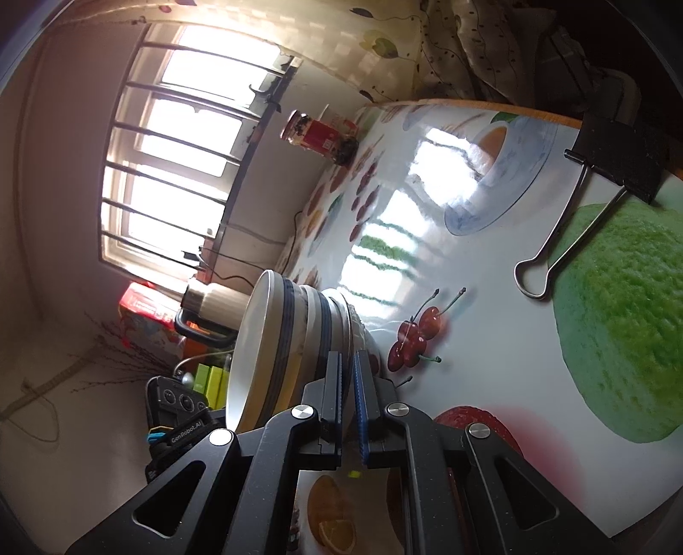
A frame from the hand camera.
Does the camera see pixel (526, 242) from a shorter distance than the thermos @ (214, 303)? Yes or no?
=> yes
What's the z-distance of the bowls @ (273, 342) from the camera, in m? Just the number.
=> 0.119
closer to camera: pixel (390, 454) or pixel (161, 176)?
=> pixel (390, 454)
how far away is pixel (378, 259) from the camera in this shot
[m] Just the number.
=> 0.221
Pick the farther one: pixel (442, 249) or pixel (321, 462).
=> pixel (442, 249)
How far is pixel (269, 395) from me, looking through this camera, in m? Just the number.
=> 0.118
